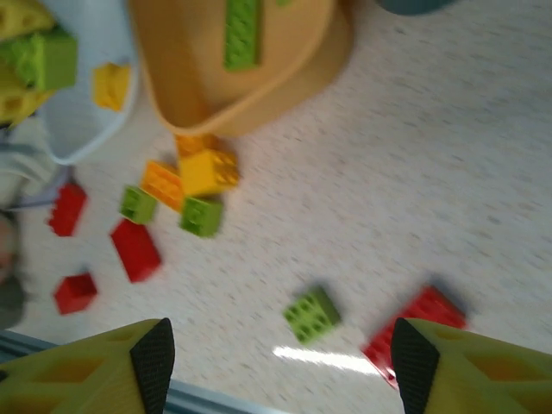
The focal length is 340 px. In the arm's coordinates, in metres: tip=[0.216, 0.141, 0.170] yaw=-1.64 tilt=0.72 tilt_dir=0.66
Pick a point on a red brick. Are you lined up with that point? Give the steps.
Red brick: pixel (428, 304)
Where the gripper would land if it went straight down: (401, 270)
Offset right in the image ≈ 0.018 m
Offset up in the image ≈ -0.018 m
Image right, in the arm's axes = (cos(yaw), sin(yaw)) = (cos(-1.64), sin(-1.64)) = (-0.069, -0.998)
Image up, in the arm's axes = (-sin(yaw), cos(yaw)) = (0.998, -0.069)
Move = offset right × image right + offset up × image up = 0.018 × (-0.069, -0.998) + (-0.018) × (0.998, -0.069) = (-0.019, -0.017) m
New position = tip + move = (0.216, 0.141) + (-0.019, -0.017) = (0.197, 0.124) m
Distance to move = √((-0.019)² + (-0.017)²) = 0.025 m
Lined up (within 0.02 m)? 0.025 ≥ 0.02, so no
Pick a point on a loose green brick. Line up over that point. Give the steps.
Loose green brick: pixel (312, 315)
Where the gripper would land if it went straight down: (401, 270)
Offset right in the image ≈ -0.060 m
Offset up in the image ≈ -0.033 m
Image right, in the arm's axes = (cos(yaw), sin(yaw)) = (cos(-1.64), sin(-1.64)) = (-0.069, -0.998)
Image up, in the arm's axes = (-sin(yaw), cos(yaw)) = (0.998, -0.069)
Move = offset right × image right + offset up × image up = -0.060 × (-0.069, -0.998) + (-0.033) × (0.998, -0.069) = (-0.029, 0.062) m
New position = tip + move = (0.216, 0.141) + (-0.029, 0.062) = (0.187, 0.203) m
Distance to move = √((-0.029)² + 0.062²) = 0.068 m
Already lined up (within 0.02 m)? 0.068 ≥ 0.02, so no
